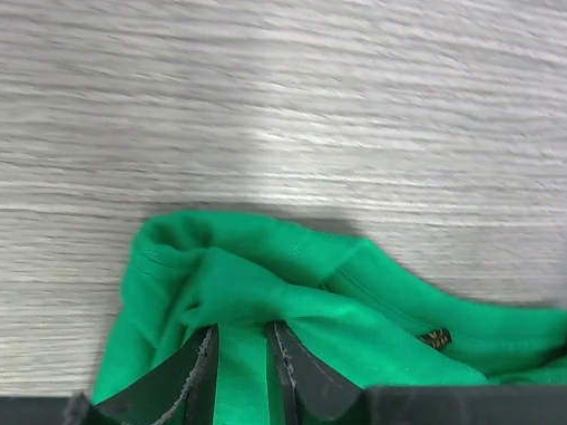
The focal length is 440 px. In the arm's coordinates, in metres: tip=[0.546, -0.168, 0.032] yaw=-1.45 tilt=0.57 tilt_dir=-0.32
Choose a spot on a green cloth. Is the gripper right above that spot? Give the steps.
Green cloth: at (238, 272)
Spot straight below the gripper: (242, 320)
Gap right in the image ~ 0.000 m
Gap up in the image ~ 0.017 m
Image right, in the arm's axes = (cos(yaw), sin(yaw)) = (cos(-1.45), sin(-1.45)) = (0.121, -0.993)
Image up, in the arm's axes = (-sin(yaw), cos(yaw)) = (0.993, 0.121)
Move = gap right * image right + gap up * image up = 0.000 * (0.121, -0.993) + 0.017 * (0.993, 0.121) = (0.017, 0.002) m
New position = tip + move = (0.546, -0.168) + (0.017, 0.002) = (0.563, -0.166) m
Length of the move = sqrt(0.017**2 + 0.002**2) = 0.017 m
Lined up (within 0.02 m)? 0.017 < 0.02, so yes
